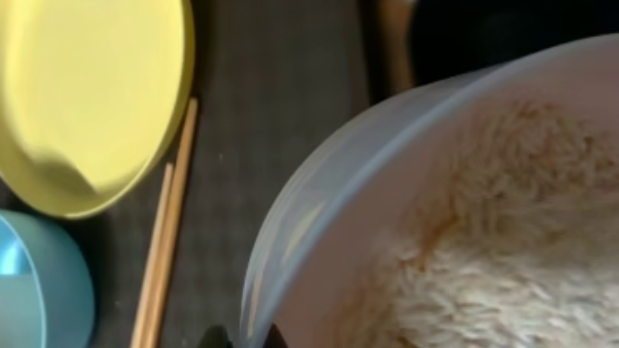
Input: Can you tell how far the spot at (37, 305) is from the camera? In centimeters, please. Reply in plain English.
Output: About 29.5 cm.
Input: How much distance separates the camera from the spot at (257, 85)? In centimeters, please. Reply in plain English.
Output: 25.9 cm.
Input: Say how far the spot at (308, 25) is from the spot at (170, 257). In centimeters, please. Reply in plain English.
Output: Approximately 14.0 cm.
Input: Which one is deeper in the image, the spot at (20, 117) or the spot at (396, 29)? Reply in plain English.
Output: It's the spot at (20, 117).
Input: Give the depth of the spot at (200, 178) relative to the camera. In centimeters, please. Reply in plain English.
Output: Roughly 27.6 cm from the viewpoint.
